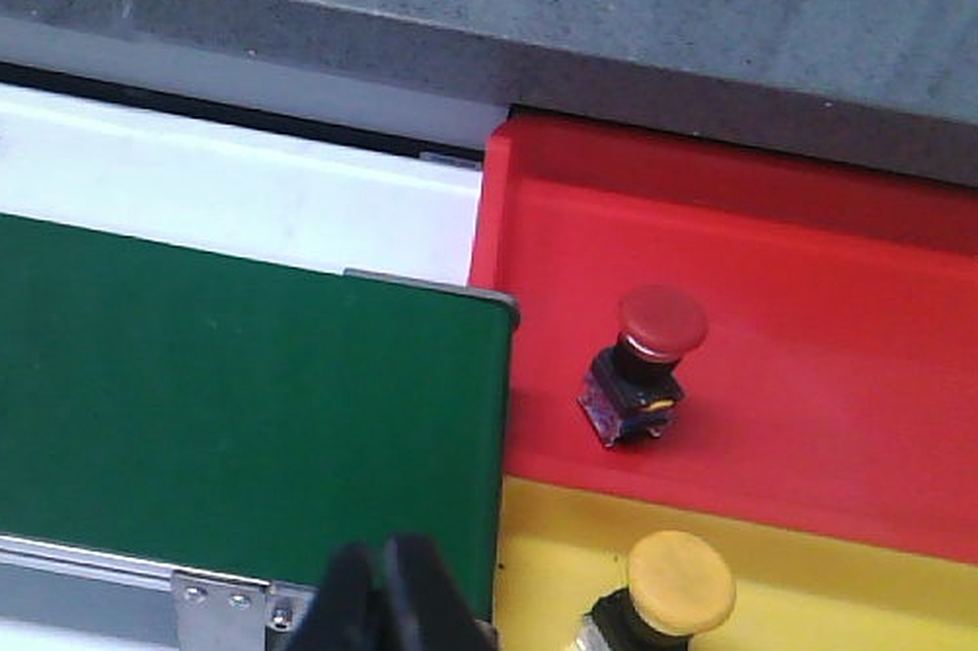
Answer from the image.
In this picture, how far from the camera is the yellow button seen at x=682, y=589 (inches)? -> 13.1 in
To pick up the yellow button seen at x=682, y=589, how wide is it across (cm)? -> 3.6 cm
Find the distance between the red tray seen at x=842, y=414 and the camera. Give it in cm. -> 48.7 cm
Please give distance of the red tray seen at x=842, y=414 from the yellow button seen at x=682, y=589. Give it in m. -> 0.207 m
